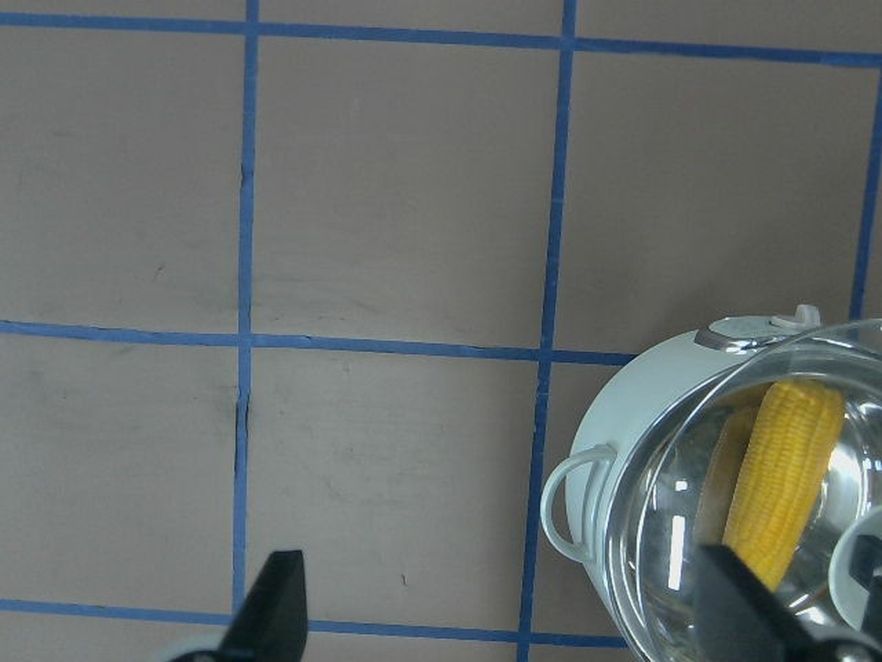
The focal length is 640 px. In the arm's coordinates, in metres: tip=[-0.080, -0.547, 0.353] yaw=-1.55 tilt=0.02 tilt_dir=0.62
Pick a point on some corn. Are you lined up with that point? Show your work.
Corn: at (797, 428)
Spot straight below the gripper: (465, 365)
Gap right in the image ≈ 0.216 m
Gap up in the image ≈ -0.029 m
Image right, in the arm's axes = (cos(yaw), sin(yaw)) = (cos(-1.55), sin(-1.55)) = (0.021, -1.000)
Image up, in the arm's axes = (-sin(yaw), cos(yaw)) = (1.000, 0.021)
Move = gap right · image right + gap up · image up = 0.216 · (0.021, -1.000) + (-0.029) · (1.000, 0.021) = (-0.024, -0.217) m
Goal = tip + move = (-0.080, -0.547) + (-0.024, -0.217) = (-0.104, -0.764) m
Distance to move = √((-0.024)² + (-0.217)²) = 0.218 m
Lined up (within 0.02 m)? 0.218 ≥ 0.02, so no
